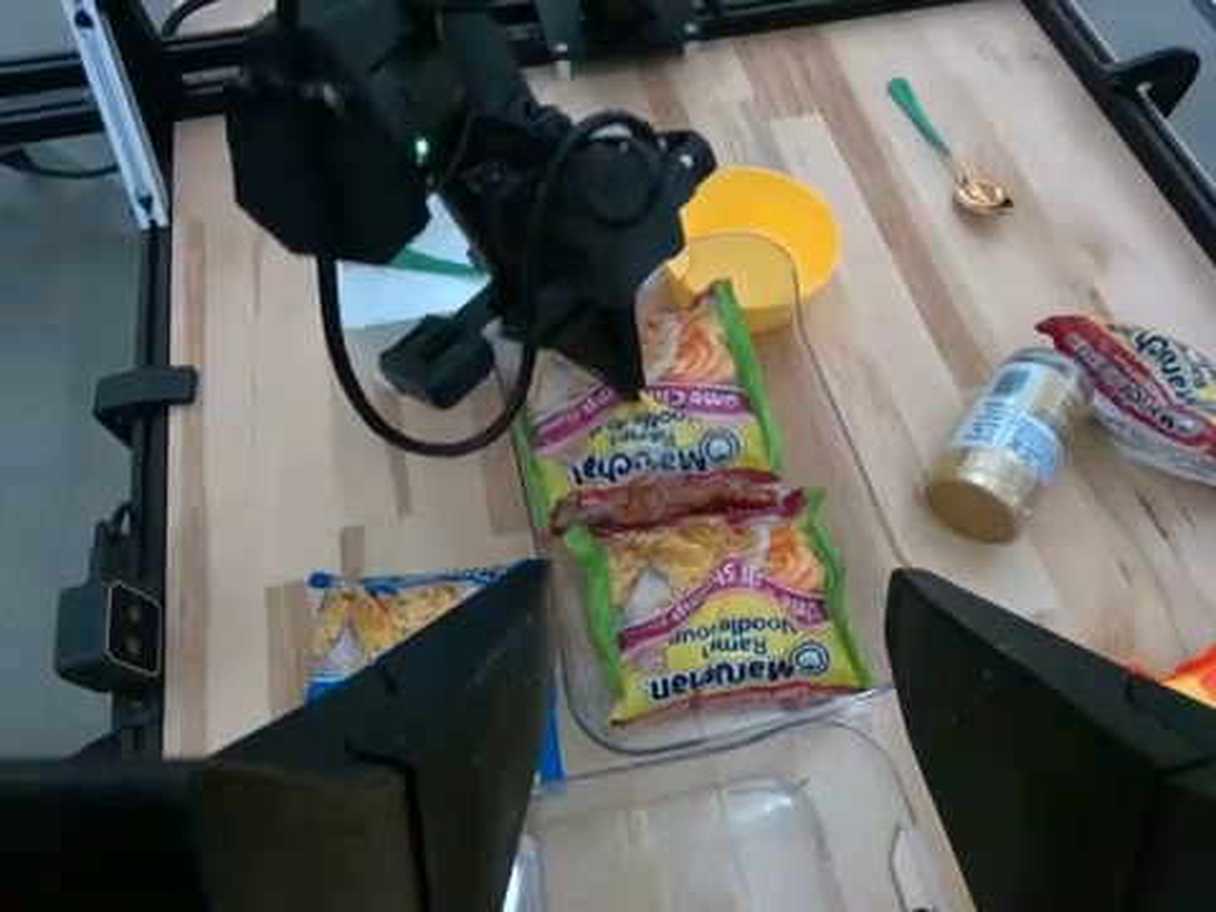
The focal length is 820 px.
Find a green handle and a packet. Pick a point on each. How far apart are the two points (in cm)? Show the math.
Green handle: at (898, 87), depth ~ 66.9 cm
Packet: at (1186, 421), depth ~ 44.2 cm
Offset across the image ~ 29.7 cm
Depth offset = 66.9 - 44.2 = 22.7 cm
Distance = sqrt(offset across the image**2 + depth offset**2) = sqrt(29.7**2 + 22.7**2) = 37.4 cm
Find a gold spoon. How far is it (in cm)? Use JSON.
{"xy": [979, 193], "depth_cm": 60.3}
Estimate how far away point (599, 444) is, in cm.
41.6
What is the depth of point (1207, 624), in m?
0.466
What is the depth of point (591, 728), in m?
0.432
